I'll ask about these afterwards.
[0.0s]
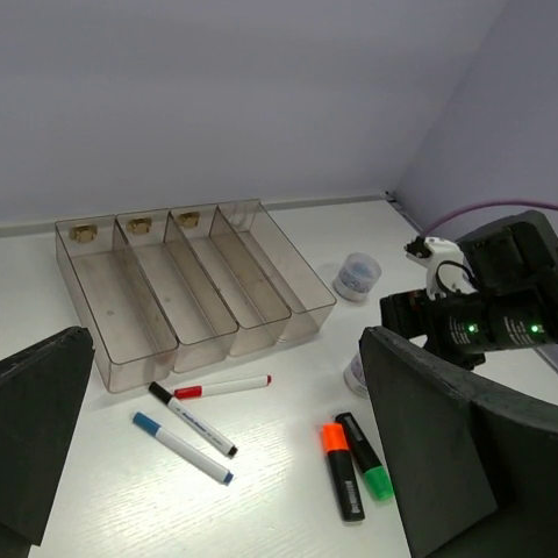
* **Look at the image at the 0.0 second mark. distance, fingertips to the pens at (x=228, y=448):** 37 cm.
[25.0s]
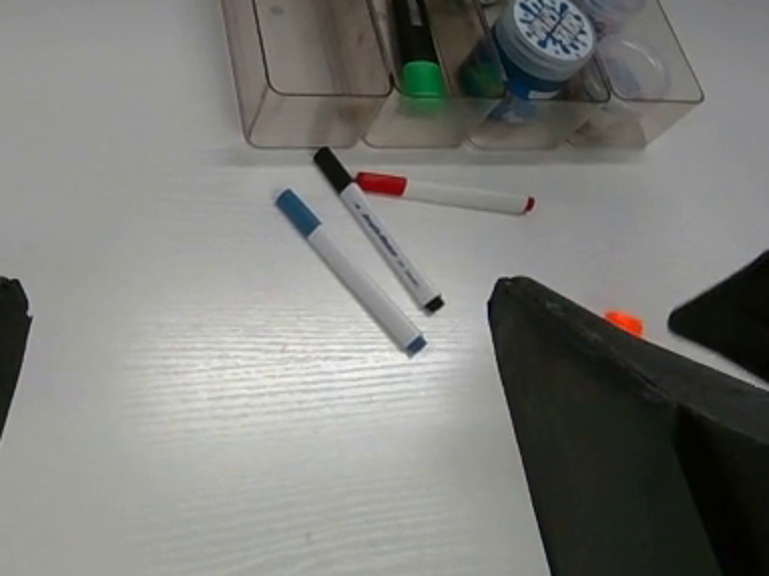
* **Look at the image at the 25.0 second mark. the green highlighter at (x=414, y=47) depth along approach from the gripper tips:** 35 cm.
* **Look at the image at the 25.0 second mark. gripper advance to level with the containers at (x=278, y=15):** 37 cm.
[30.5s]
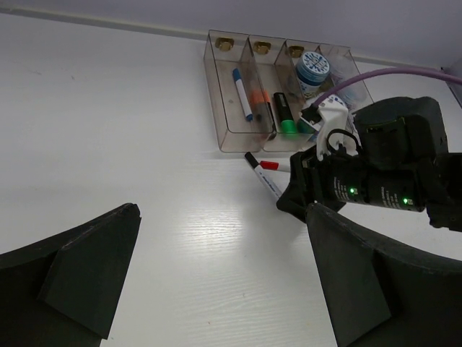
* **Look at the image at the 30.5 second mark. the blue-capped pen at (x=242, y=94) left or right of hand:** Right.
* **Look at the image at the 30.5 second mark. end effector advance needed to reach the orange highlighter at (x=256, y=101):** 35 cm.
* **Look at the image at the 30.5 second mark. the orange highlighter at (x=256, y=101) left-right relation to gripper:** Right.
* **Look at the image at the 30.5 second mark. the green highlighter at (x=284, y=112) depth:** 54 cm.
